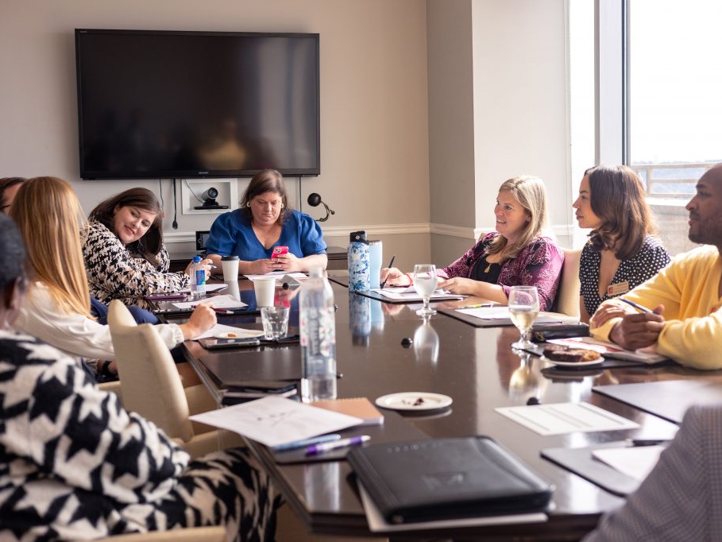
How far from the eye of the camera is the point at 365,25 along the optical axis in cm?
566

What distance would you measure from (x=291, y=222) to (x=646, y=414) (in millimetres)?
3210

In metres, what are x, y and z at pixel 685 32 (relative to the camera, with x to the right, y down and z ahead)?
(1.62, -1.18, 4.07)

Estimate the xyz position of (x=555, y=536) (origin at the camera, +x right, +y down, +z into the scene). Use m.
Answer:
(0.23, 0.32, 0.97)

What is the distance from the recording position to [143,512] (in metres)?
1.28

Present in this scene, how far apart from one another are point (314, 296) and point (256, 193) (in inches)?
108

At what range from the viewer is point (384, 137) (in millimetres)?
5772

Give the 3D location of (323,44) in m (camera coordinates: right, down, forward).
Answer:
(-0.25, -1.54, 5.60)

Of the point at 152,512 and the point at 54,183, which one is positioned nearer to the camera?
the point at 152,512

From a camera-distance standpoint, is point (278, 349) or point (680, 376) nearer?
point (680, 376)

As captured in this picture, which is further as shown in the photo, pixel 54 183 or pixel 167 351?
pixel 54 183

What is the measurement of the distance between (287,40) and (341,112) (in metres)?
0.59

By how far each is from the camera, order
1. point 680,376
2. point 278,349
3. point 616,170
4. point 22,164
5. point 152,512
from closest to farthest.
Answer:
point 152,512 → point 680,376 → point 278,349 → point 616,170 → point 22,164

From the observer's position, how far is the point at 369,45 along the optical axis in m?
5.68

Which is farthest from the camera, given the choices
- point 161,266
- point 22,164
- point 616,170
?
point 22,164

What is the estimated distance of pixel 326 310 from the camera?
1593mm

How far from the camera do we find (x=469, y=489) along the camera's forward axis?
3.27ft

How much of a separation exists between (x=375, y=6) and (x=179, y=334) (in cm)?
401

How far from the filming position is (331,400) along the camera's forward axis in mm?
1512

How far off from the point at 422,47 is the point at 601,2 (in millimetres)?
1460

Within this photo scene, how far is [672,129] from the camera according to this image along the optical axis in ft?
13.9

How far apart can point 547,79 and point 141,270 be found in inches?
111

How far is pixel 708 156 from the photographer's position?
13.0 ft
